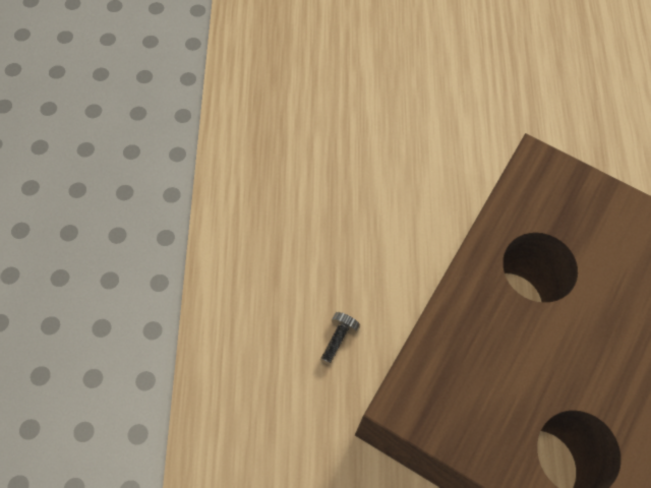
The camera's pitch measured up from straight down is 24 deg.
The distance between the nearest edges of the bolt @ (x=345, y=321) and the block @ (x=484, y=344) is 2.0 centimeters.
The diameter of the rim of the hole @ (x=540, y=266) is 2.8 centimeters.
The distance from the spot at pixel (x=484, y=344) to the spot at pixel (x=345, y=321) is 6.0 centimeters.
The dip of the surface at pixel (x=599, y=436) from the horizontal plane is 90 deg.
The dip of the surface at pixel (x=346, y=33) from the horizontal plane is 0 deg.
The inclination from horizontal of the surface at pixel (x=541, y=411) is 0 deg.
